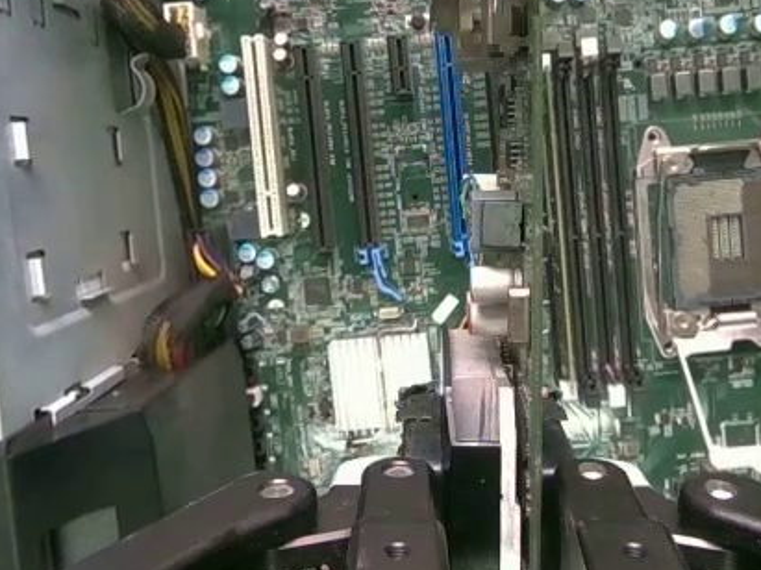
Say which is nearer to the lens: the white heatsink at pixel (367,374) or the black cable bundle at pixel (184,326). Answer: the black cable bundle
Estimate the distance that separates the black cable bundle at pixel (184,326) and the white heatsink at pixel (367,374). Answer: ~9.2 centimetres
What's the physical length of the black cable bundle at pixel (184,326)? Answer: ~3.9 centimetres
